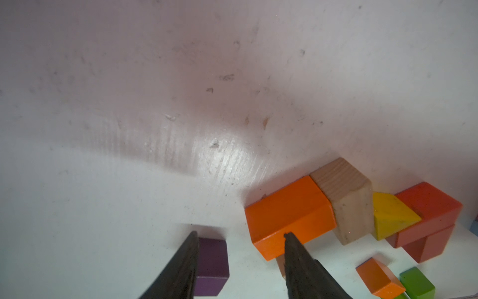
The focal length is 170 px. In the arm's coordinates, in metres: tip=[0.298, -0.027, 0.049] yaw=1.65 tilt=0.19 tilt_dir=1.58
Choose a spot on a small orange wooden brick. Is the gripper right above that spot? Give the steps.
Small orange wooden brick: pixel (382, 282)
Spot straight below the gripper: (229, 192)
Offset right in the picture ≈ 0.189 m
Offset up in the picture ≈ -0.152 m
Picture right, in the arm's axes = (cos(yaw), sin(yaw)) = (cos(1.65), sin(1.65)) = (-0.079, 0.997)
Picture up, in the arm's axes = (-sin(yaw), cos(yaw)) = (-0.997, -0.079)
Move = offset right × picture right + offset up × picture up = 0.189 × (-0.079, 0.997) + (-0.152) × (-0.997, -0.079) = (0.137, 0.200) m
Goal = tip + move = (0.298, -0.027) + (0.137, 0.200) = (0.435, 0.173) m
Length of the move = √(0.137² + 0.200²) = 0.242 m
Lined up (within 0.02 m)? 0.242 ≥ 0.02, so no
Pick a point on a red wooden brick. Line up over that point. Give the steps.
Red wooden brick: pixel (435, 206)
Spot straight below the gripper: (229, 192)
Offset right in the picture ≈ 0.182 m
Offset up in the picture ≈ -0.024 m
Picture right, in the arm's axes = (cos(yaw), sin(yaw)) = (cos(1.65), sin(1.65)) = (-0.079, 0.997)
Picture up, in the arm's axes = (-sin(yaw), cos(yaw)) = (-0.997, -0.079)
Move = offset right × picture right + offset up × picture up = 0.182 × (-0.079, 0.997) + (-0.024) × (-0.997, -0.079) = (0.010, 0.183) m
Goal = tip + move = (0.298, -0.027) + (0.010, 0.183) = (0.308, 0.156) m
Length of the move = √(0.010² + 0.183²) = 0.183 m
Lined up to begin with (within 0.02 m)? 0.183 ≥ 0.02, so no
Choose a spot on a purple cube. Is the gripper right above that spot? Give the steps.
Purple cube: pixel (213, 264)
Spot straight below the gripper: (229, 192)
Offset right in the picture ≈ -0.017 m
Offset up in the picture ≈ -0.052 m
Picture right, in the arm's axes = (cos(yaw), sin(yaw)) = (cos(1.65), sin(1.65)) = (-0.079, 0.997)
Picture up, in the arm's axes = (-sin(yaw), cos(yaw)) = (-0.997, -0.079)
Move = offset right × picture right + offset up × picture up = -0.017 × (-0.079, 0.997) + (-0.052) × (-0.997, -0.079) = (0.053, -0.013) m
Goal = tip + move = (0.298, -0.027) + (0.053, -0.013) = (0.351, -0.040) m
Length of the move = √(0.053² + (-0.013)²) = 0.055 m
Lined up (within 0.02 m)? 0.055 ≥ 0.02, so no
